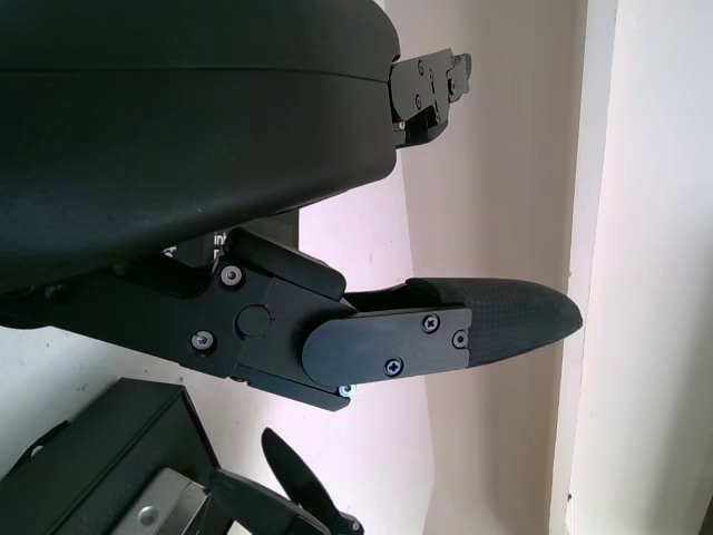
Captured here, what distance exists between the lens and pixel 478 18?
38.9cm

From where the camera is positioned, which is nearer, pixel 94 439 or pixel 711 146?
pixel 94 439

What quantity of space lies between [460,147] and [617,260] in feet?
0.63

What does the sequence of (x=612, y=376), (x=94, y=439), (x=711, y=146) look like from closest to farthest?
(x=94, y=439)
(x=711, y=146)
(x=612, y=376)

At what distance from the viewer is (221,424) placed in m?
0.22

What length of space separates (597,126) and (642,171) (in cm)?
7.3

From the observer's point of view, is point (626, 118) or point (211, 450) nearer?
point (211, 450)

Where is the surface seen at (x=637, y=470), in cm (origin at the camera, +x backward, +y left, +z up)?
(-53.6, -34.9, -25.4)

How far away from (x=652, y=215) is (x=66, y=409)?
0.47 meters

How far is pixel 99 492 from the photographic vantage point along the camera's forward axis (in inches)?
4.92

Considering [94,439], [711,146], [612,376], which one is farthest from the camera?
[612,376]

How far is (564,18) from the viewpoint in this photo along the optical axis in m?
0.36

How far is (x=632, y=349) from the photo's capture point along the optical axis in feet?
1.54

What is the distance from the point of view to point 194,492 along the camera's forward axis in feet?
0.46

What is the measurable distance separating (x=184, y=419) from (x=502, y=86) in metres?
0.39

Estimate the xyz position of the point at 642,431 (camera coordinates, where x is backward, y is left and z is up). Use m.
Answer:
(-0.510, -0.338, -0.196)

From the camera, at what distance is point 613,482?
55.7cm

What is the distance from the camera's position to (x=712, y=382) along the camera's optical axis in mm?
454

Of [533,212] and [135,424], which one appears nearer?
[135,424]

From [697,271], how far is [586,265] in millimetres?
104

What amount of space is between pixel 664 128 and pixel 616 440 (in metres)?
0.37

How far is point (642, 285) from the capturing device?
1.432ft

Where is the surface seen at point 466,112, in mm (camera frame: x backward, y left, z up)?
(-430, -109, 152)
